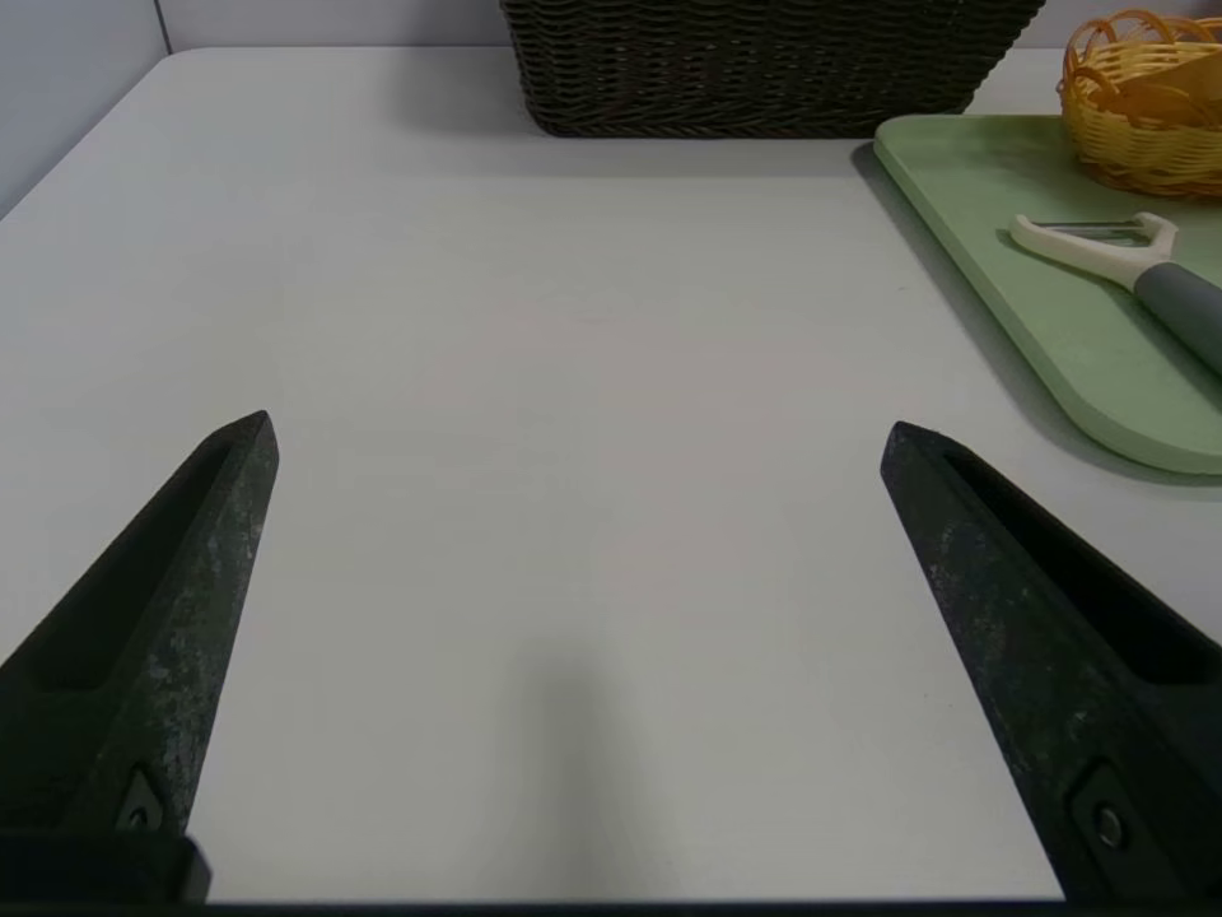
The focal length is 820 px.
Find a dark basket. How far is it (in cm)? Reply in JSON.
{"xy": [644, 68], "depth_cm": 41.0}
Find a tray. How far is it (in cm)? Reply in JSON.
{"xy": [983, 170], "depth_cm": 40.3}
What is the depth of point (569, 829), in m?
0.175
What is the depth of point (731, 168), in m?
0.414
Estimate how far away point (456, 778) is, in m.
0.184
